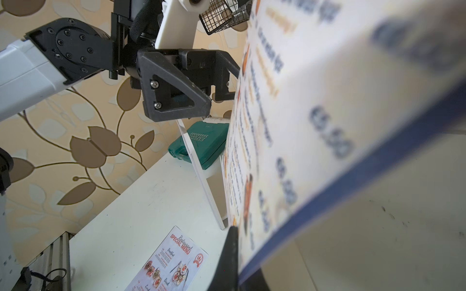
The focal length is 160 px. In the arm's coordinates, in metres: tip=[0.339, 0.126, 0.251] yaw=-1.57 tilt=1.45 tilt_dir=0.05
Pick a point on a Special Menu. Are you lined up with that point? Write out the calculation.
Special Menu: pixel (171, 262)
Spot straight below the gripper: below the picture
Gap right in the picture ~ -0.256 m
Gap up in the picture ~ 0.113 m
Picture right, in the arm's axes = (cos(yaw), sin(yaw)) = (cos(-1.57), sin(-1.57)) = (0.001, -1.000)
Picture up, in the arm's axes = (-sin(yaw), cos(yaw)) = (1.000, 0.001)
Move = gap right * picture right + gap up * picture up = -0.256 * (0.001, -1.000) + 0.113 * (1.000, 0.001) = (0.113, 0.256) m
New position = tip + move = (0.339, 0.126) + (0.113, 0.256) = (0.452, 0.382) m
Length of the move = sqrt(0.113**2 + 0.256**2) = 0.280 m
Lined up (within 0.02 m)? 0.280 >= 0.02, so no
